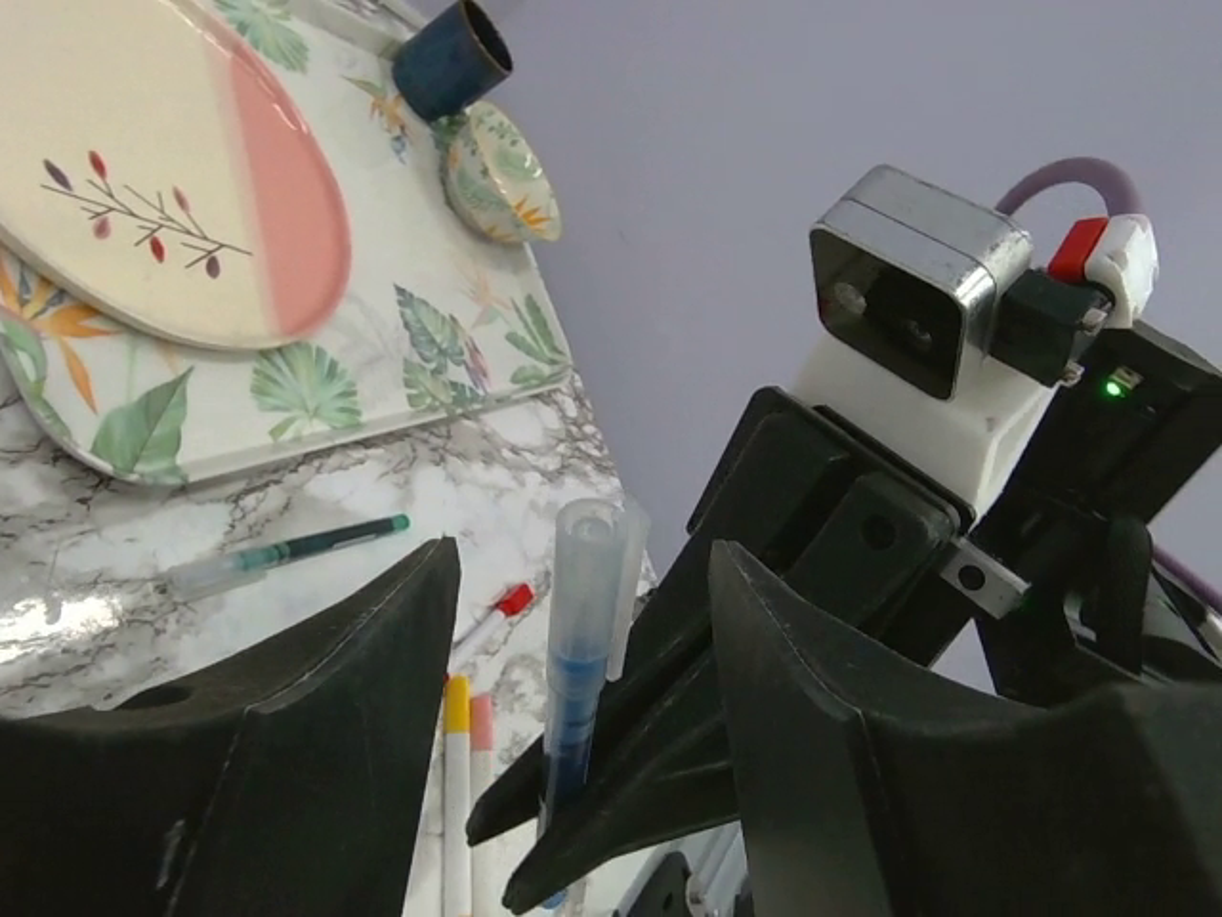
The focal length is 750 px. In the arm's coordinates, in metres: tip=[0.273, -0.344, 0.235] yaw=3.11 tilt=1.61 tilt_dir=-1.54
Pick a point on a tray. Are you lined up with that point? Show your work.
Tray: pixel (443, 329)
Spot straight below the gripper: (12, 790)
Gap right in the picture ≈ 0.095 m
Gap up in the picture ≈ 0.345 m
Picture right, in the arm's axes = (cos(yaw), sin(yaw)) = (cos(3.11), sin(3.11)) = (-1.000, 0.032)
Picture up, in the arm's axes = (-sin(yaw), cos(yaw)) = (-0.032, -1.000)
Move = gap right * picture right + gap up * picture up = 0.095 * (-1.000, 0.032) + 0.345 * (-0.032, -1.000) = (-0.106, -0.342) m
Target = tip + move = (0.273, -0.344) + (-0.106, -0.342) = (0.167, -0.686) m
Length of the move = sqrt((-0.106)^2 + (-0.342)^2) = 0.358 m
Lined up (within 0.02 m)? 0.358 >= 0.02, so no
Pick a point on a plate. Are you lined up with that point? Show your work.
Plate: pixel (172, 191)
Spot straight below the gripper: (12, 790)
Gap right in the picture ≈ -0.078 m (measured parallel to the ground, though from here the point appears right of the landing spot)
Gap up in the picture ≈ 0.247 m
Picture right, in the arm's axes = (cos(yaw), sin(yaw)) = (cos(3.11), sin(3.11)) = (-1.000, 0.032)
Picture up, in the arm's axes = (-sin(yaw), cos(yaw)) = (-0.032, -1.000)
Move = gap right * picture right + gap up * picture up = -0.078 * (-1.000, 0.032) + 0.247 * (-0.032, -1.000) = (0.070, -0.249) m
Target = tip + move = (0.273, -0.344) + (0.070, -0.249) = (0.343, -0.593) m
Length of the move = sqrt(0.070^2 + (-0.249)^2) = 0.259 m
Lined up (within 0.02 m)? 0.259 >= 0.02, so no
